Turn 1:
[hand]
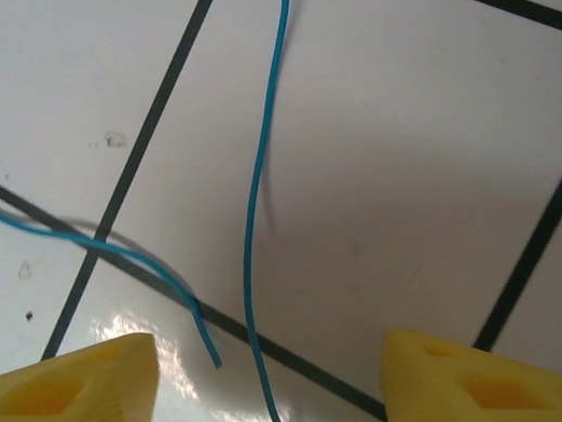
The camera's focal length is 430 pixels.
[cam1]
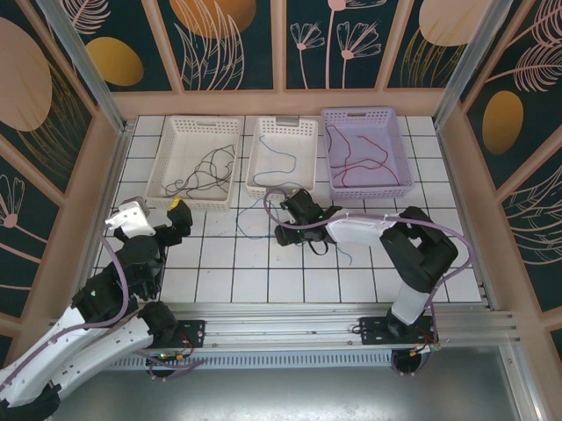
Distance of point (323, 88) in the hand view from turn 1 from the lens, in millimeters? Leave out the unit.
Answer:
107
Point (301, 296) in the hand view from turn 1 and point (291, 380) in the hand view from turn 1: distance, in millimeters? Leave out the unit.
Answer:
22
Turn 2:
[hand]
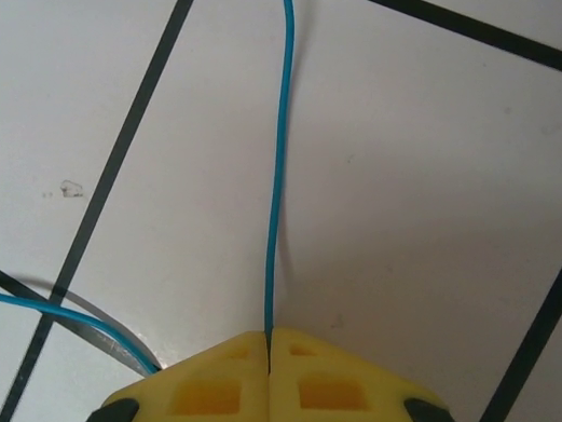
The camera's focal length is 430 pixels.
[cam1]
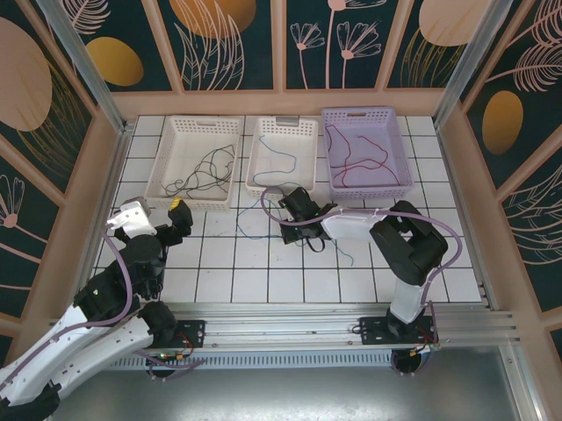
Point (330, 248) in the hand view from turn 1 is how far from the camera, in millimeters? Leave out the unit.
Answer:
107
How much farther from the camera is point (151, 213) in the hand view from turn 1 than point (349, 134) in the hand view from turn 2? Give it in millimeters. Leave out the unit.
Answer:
23
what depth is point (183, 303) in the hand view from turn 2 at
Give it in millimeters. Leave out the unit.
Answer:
100
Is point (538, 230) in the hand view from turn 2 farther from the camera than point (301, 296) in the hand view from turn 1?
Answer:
no
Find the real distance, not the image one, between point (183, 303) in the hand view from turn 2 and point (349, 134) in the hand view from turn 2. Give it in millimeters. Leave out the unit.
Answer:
54
